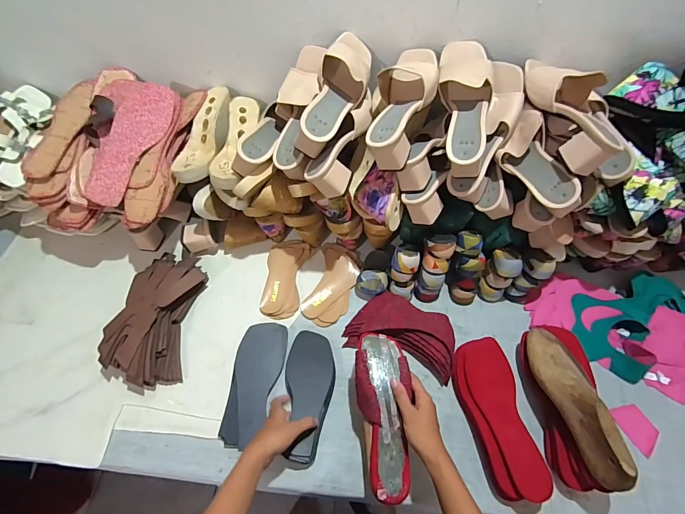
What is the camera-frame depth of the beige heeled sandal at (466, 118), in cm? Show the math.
Edges: (465, 41), (465, 177)
Actual span across the view ≈ 22.7 cm
Apparent span = 177 - 41 = 136 px
Focal length ≈ 360 px
Depth = focal length * actual span / apparent span = 360 * 22.7 / 136 = 60.1 cm
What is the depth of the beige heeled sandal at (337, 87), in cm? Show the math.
Edges: (358, 37), (312, 157)
Actual span across the view ≈ 21.4 cm
Apparent span = sqrt((358 - 312)^2 + (157 - 37)^2) = 129 px
Depth = focal length * actual span / apparent span = 360 * 21.4 / 129 = 59.7 cm
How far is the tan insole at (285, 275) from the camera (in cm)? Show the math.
Edges: (293, 240), (275, 319)
Actual span across the view ≈ 17.4 cm
Apparent span = sqrt((293 - 275)^2 + (319 - 240)^2) = 81 px
Depth = focal length * actual span / apparent span = 360 * 17.4 / 81 = 77.3 cm
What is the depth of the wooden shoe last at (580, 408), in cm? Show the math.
Edges: (539, 326), (617, 491)
Actual span across the view ≈ 28.6 cm
Apparent span = sqrt((617 - 539)^2 + (491 - 326)^2) = 183 px
Depth = focal length * actual span / apparent span = 360 * 28.6 / 183 = 56.3 cm
